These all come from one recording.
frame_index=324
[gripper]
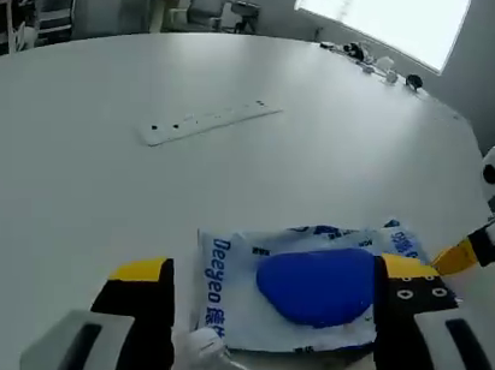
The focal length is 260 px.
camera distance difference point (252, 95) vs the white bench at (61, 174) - 26.8 cm
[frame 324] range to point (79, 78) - 40.4 cm
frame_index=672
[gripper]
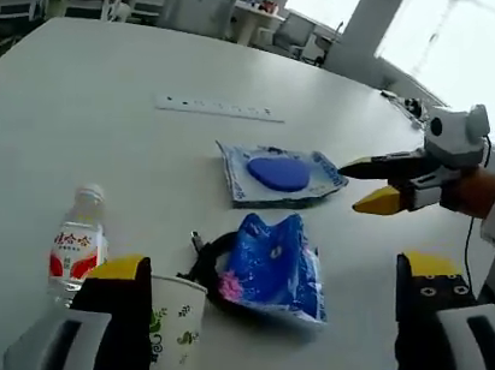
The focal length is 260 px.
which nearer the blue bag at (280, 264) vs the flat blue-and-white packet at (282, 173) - The blue bag
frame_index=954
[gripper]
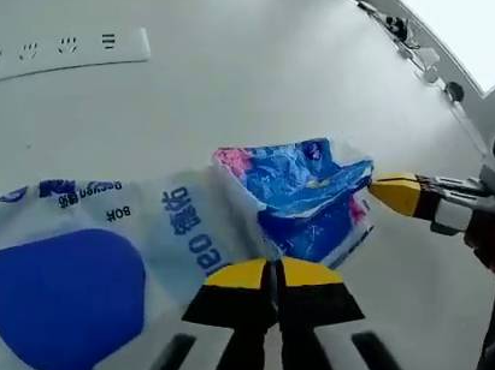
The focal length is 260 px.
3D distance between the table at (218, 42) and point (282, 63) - 8.7 cm
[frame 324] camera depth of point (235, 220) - 27.1 cm
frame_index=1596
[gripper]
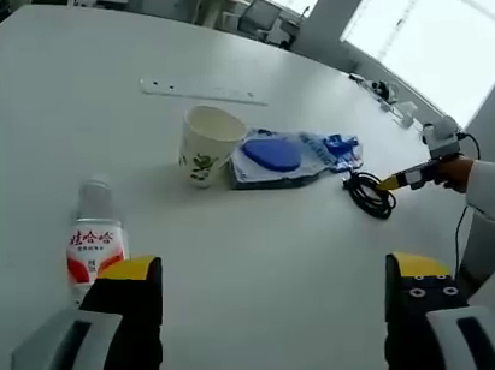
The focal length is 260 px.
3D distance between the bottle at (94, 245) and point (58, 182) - 13.0 cm
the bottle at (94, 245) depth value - 15.5 cm
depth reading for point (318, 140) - 46.8 cm
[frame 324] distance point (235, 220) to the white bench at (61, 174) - 21.4 cm
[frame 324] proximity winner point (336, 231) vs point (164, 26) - Point (336, 231)
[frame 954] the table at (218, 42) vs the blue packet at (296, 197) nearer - The blue packet
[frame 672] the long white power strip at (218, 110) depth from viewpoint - 50.1 cm
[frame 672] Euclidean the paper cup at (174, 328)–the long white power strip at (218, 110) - 43.0 cm
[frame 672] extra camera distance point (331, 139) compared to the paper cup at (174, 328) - 43.9 cm
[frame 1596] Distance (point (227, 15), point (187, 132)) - 312.3 cm
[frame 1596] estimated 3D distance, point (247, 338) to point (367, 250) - 23.4 cm
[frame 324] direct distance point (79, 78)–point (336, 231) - 53.3 cm
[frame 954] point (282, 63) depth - 29.2 cm
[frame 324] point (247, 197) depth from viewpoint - 29.8 cm
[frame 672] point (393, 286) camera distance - 31.2 cm
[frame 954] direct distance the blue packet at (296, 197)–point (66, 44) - 24.2 cm
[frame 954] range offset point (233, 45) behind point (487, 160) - 10.0 cm
